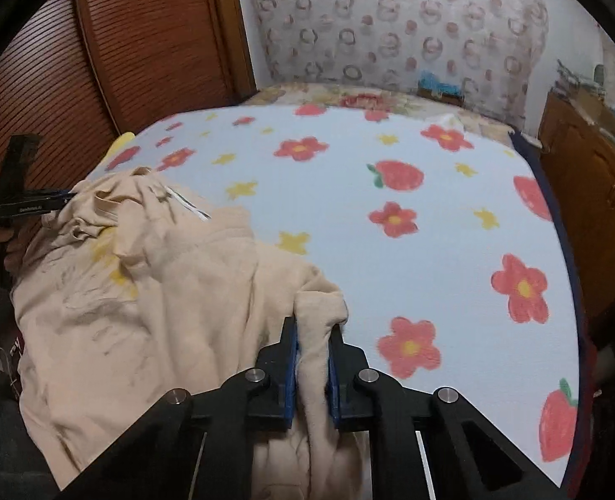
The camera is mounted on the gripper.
Prompt: Depth ordering question: point (312, 242) in front of point (303, 158) relative to the camera?
Response: Yep

Prompt: what depth is the strawberry-and-flower blanket seen at (396, 176) at
In centimetres, please.
Response: 22.5 centimetres

Prompt: Which is the closer of the two, point (287, 336) or point (379, 55)?
Response: Point (287, 336)

Prompt: How far from the camera would you say point (408, 367) is, in centimetres?
Response: 11.6 centimetres

Prompt: Does point (223, 241) sit beyond the 26 centimetres mark from the camera?
Response: Nope

Prompt: So how far away from us is point (182, 371) in this picture, in centimetres?
Response: 10.9 centimetres

